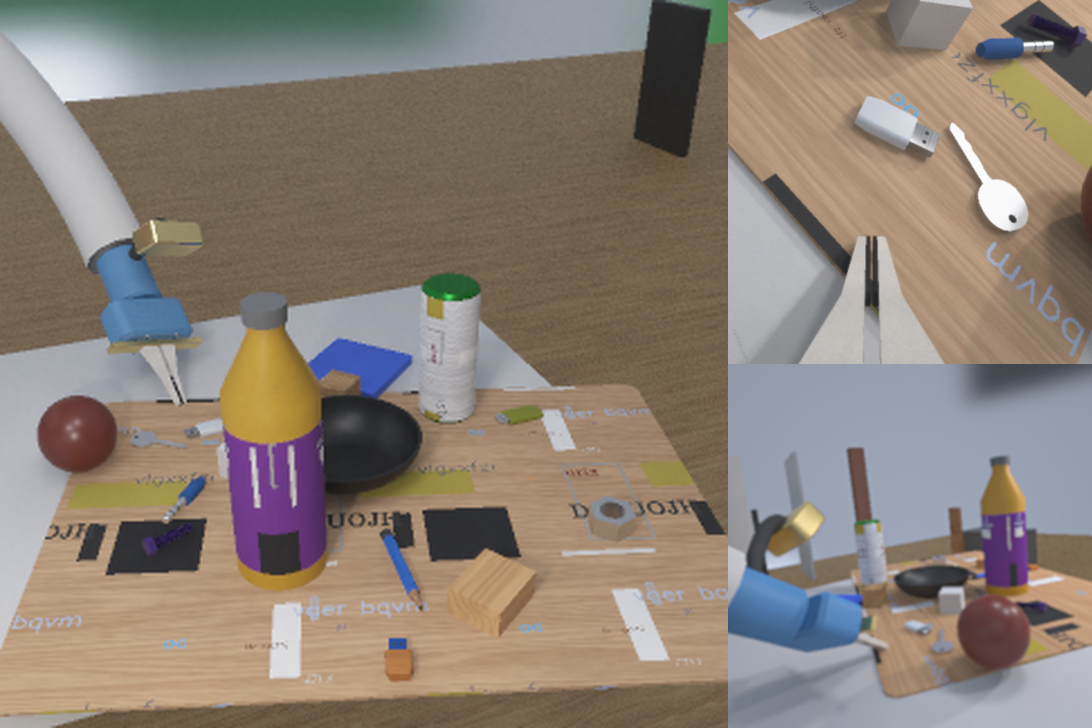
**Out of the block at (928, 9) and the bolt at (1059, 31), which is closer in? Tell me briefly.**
The block is nearer.

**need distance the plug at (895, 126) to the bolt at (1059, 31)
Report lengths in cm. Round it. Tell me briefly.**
Approximately 16 centimeters.

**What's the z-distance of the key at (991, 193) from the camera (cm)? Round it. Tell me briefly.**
Close to 18 centimeters.

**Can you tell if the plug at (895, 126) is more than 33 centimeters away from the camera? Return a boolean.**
false

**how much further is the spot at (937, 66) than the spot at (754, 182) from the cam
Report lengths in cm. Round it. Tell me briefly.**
The spot at (937, 66) is 7 centimeters farther back.

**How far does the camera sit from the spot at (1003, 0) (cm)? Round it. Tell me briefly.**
I'd estimate 27 centimeters.

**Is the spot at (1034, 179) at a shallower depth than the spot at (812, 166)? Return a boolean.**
false

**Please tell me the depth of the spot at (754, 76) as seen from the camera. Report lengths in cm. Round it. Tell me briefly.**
Looks like 16 centimeters.

